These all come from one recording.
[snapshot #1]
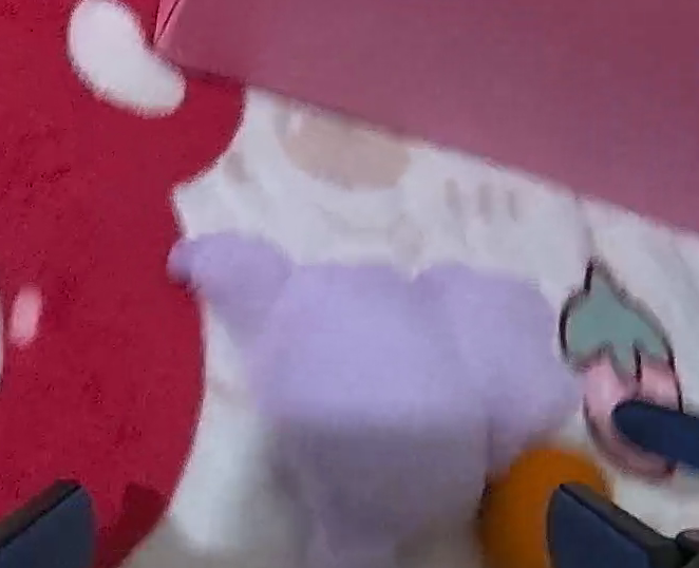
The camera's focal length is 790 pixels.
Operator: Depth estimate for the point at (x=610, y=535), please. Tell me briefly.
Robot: The point at (x=610, y=535) sits about 119 mm away.
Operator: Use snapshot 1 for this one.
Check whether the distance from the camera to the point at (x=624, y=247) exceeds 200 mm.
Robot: Yes
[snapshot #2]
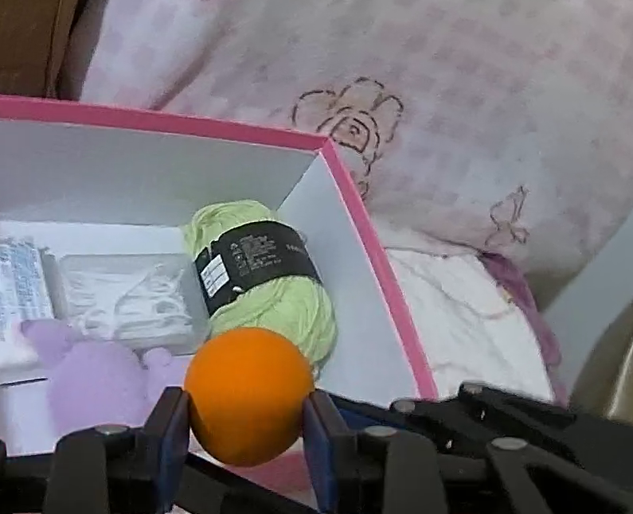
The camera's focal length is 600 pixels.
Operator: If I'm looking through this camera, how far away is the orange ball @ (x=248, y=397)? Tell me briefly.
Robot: Somewhere near 150 mm.
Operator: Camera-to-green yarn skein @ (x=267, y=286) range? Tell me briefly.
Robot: It's 350 mm away.
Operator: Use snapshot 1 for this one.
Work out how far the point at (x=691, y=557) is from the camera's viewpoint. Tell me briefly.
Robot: Its depth is about 99 mm.
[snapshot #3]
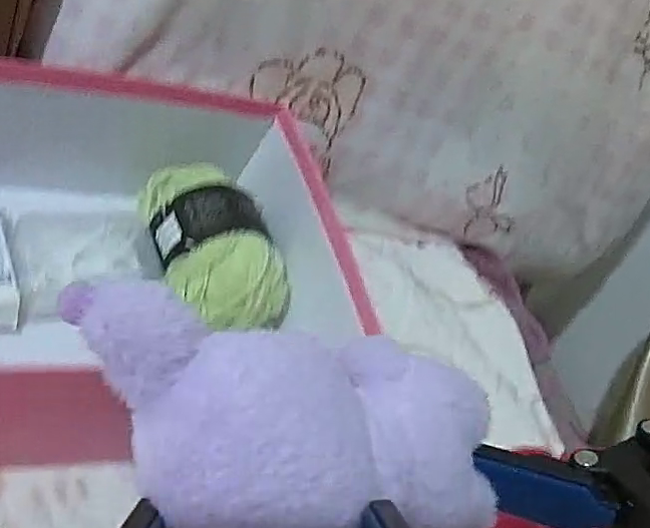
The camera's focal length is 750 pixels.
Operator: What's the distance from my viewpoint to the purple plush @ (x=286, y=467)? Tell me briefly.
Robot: Close to 140 mm.
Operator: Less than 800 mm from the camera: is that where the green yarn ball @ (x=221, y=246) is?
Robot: Yes
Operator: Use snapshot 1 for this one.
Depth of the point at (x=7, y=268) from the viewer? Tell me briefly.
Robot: 186 mm from the camera.
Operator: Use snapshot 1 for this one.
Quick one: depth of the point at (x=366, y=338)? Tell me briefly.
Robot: The camera is 200 mm from the point at (x=366, y=338).
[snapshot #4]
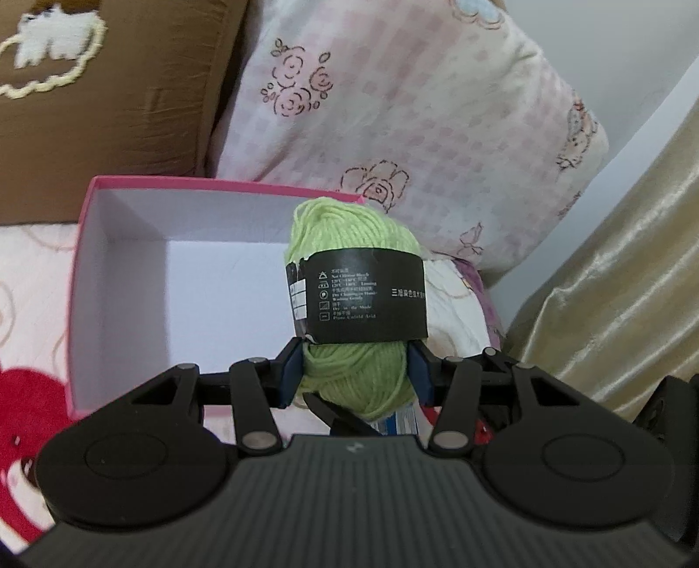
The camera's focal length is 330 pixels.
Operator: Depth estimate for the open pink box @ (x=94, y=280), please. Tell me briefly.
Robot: Somewhere near 232 mm.
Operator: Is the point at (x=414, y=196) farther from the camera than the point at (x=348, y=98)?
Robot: Yes
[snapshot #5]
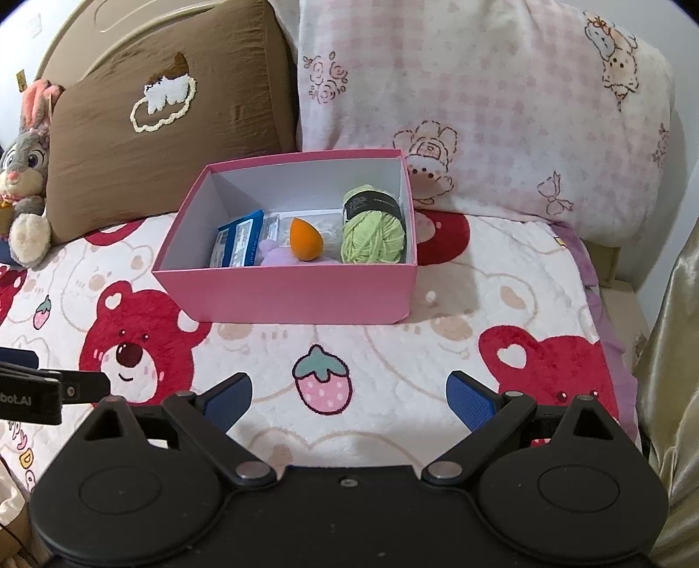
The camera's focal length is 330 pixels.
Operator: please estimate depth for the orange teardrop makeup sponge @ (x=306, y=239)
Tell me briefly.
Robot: Somewhere near 385 mm.
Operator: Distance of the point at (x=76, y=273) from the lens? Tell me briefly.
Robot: I'd estimate 481 mm.
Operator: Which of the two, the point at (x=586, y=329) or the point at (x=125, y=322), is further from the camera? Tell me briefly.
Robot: Looks like the point at (x=125, y=322).
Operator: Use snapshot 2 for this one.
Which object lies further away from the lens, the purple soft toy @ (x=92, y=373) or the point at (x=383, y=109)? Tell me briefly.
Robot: the point at (x=383, y=109)
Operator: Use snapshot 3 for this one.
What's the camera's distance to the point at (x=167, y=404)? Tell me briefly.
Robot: 145 mm.
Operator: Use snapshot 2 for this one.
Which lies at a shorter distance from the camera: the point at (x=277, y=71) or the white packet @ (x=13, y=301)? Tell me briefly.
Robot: Should be the white packet @ (x=13, y=301).
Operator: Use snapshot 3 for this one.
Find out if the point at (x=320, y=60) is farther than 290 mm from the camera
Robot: Yes
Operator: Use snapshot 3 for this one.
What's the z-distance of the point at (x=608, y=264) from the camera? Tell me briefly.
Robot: About 1117 mm.
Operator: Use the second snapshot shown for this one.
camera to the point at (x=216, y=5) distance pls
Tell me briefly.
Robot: It's roughly 334 mm from the lens.
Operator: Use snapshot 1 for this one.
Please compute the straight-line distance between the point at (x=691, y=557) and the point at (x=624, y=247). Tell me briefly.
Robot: Estimated: 225 mm.
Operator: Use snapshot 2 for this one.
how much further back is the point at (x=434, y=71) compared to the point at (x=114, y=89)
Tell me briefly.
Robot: 72 mm.
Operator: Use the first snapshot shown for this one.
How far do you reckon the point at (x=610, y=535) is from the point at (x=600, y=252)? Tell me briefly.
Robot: My estimate is 196 mm.
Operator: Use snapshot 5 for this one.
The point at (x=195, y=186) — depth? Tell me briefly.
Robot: Its depth is about 402 mm.
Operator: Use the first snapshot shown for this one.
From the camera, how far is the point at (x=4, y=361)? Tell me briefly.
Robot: Approximately 179 mm.
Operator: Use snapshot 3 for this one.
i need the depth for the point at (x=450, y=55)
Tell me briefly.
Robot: It's roughly 574 mm from the lens.
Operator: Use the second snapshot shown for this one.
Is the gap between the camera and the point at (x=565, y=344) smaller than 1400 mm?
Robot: Yes
